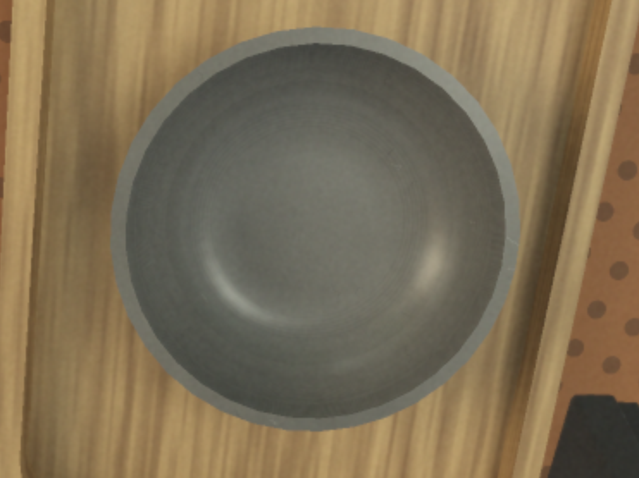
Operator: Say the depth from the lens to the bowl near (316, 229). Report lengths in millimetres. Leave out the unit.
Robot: 181
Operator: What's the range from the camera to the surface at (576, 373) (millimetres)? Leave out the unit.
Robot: 203
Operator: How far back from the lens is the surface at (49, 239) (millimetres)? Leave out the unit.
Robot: 179
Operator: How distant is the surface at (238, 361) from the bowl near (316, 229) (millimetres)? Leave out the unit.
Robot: 35
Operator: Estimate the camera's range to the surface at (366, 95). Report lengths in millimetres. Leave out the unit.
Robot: 171
